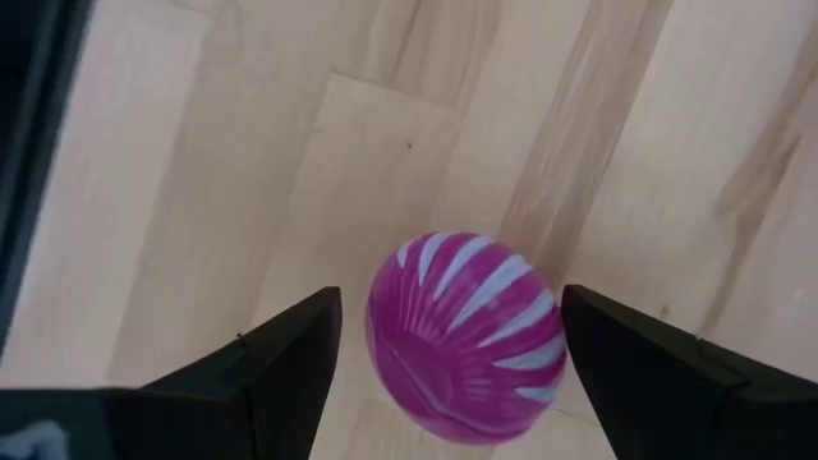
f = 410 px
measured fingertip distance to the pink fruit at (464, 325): 1.5 centimetres
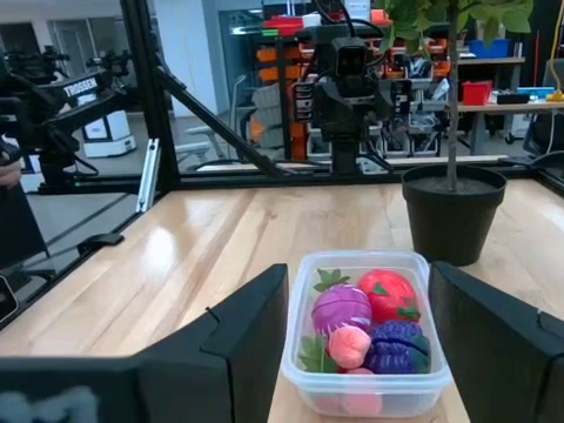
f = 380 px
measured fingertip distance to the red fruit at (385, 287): 18.4 centimetres
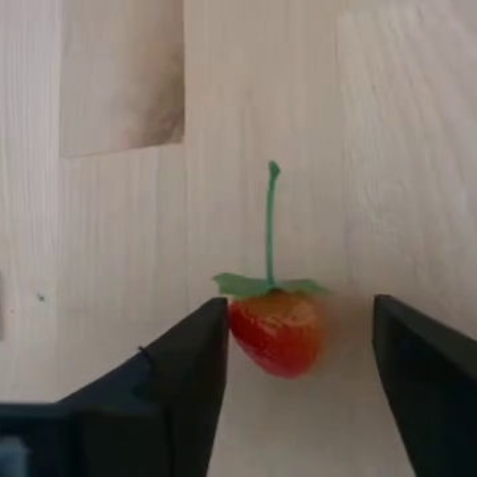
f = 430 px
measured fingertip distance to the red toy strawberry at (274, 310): 0.6 centimetres
